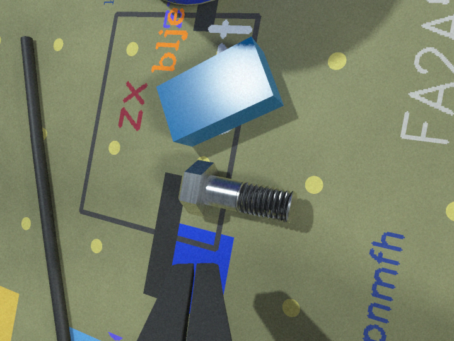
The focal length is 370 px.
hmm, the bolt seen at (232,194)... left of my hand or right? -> Right for the bolt seen at (232,194).
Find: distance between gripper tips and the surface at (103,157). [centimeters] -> Around 8.7 cm to the surface at (103,157).
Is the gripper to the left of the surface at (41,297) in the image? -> No
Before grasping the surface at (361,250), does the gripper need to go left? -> No
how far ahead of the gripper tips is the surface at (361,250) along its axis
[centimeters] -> Around 1.6 cm to go.
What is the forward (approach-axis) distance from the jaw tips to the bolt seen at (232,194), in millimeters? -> The bolt seen at (232,194) is 25 mm ahead.
